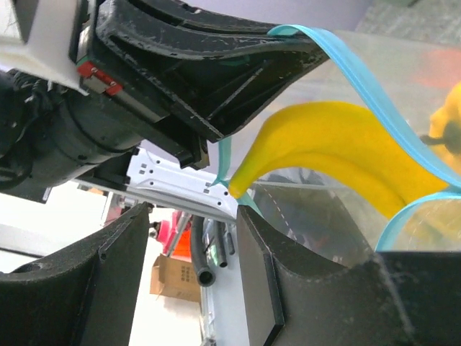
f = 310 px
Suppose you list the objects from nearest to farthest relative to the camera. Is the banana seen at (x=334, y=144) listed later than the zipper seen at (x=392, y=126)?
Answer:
yes
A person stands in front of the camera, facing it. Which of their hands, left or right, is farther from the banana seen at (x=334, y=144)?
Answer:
right
